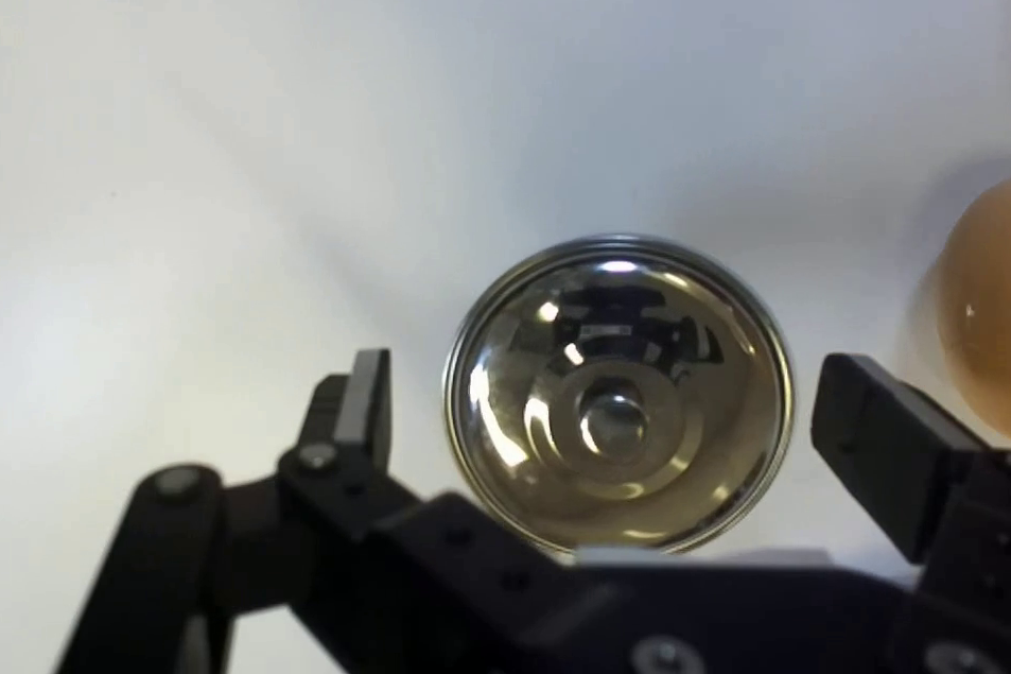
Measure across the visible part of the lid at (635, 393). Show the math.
Actual size ≈ 9.6 cm
Edges: (445, 393), (791, 393)
Size in the image = 791 − 445 = 346 px
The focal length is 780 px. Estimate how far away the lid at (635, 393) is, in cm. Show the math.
Distance from the camera = focal length × actual size ÷ size in the image = 780 × 9.6 ÷ 346 = 21.6 cm
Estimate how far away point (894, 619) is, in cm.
7.8
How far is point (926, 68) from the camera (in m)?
0.191
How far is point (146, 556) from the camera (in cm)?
9.6
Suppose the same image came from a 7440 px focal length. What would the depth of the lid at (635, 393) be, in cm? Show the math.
Distance from the camera = focal length × actual size ÷ size in the image = 7440 × 9.6 ÷ 346 = 206.4 cm
